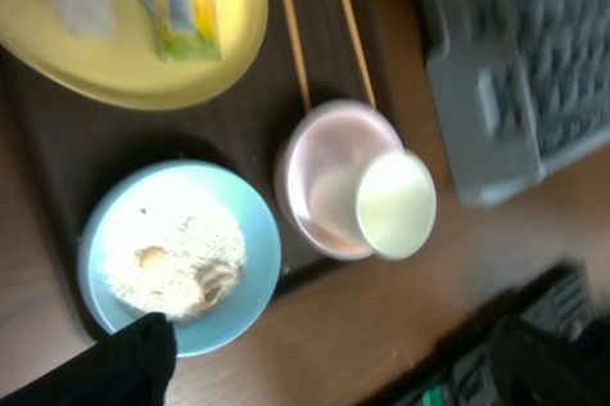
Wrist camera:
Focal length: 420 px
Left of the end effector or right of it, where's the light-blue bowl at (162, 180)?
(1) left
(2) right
1
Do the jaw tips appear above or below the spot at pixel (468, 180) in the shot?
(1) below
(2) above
1
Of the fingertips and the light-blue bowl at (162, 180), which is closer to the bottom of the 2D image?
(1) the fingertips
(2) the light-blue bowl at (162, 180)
1
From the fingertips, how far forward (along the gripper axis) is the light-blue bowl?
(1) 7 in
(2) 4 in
1
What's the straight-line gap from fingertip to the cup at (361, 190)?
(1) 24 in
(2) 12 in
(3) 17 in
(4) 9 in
4
